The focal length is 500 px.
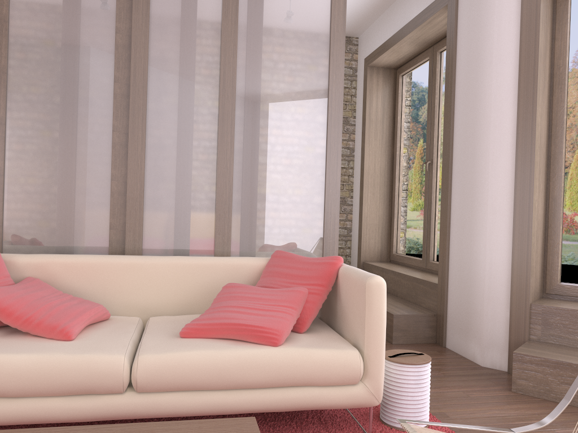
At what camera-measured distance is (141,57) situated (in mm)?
3044

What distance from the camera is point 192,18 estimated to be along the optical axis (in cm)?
311

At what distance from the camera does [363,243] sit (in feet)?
19.1

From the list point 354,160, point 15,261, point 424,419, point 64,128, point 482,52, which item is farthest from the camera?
point 354,160

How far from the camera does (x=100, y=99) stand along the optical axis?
3054 mm

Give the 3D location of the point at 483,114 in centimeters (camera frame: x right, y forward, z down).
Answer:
(138, 356, -72)

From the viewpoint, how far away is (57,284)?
269cm

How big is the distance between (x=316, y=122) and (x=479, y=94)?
4.21 ft

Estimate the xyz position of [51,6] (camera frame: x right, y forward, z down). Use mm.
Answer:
(-1418, 2990, -1256)

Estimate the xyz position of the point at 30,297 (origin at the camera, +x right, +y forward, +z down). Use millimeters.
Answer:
(-1203, 2326, 379)

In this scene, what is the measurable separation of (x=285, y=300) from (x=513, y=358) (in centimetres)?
152

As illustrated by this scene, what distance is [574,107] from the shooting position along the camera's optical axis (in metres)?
3.48

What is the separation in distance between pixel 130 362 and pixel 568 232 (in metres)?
3.01

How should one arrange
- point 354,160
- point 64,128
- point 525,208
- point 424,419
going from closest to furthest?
point 424,419
point 64,128
point 525,208
point 354,160

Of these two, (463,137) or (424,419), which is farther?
(463,137)

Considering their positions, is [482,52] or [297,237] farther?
[482,52]

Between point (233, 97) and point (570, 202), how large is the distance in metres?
2.42

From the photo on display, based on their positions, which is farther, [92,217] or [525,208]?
[525,208]

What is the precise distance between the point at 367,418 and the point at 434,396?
57 cm

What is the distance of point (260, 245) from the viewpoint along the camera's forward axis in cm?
317

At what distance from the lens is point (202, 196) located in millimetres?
3144

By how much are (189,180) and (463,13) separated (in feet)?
8.18

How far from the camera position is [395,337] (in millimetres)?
4005
